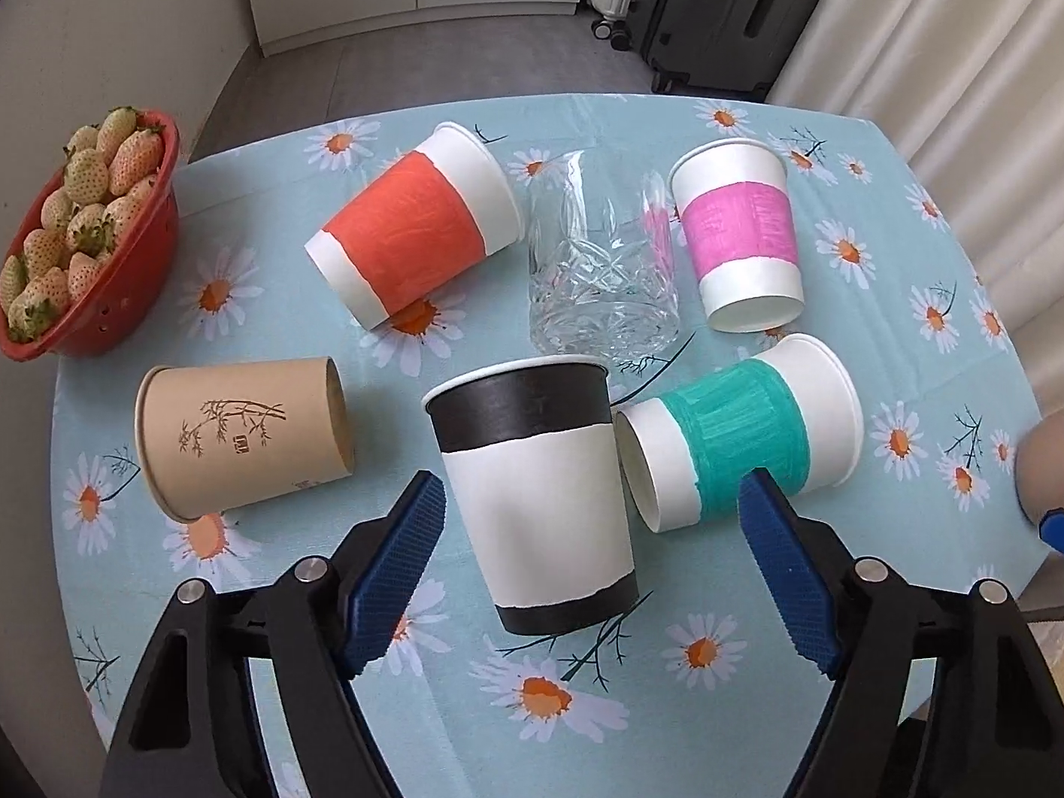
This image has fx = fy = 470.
What width must the gripper clear to close on the black-and-white paper cup at (x=525, y=435)? -> 57 millimeters.
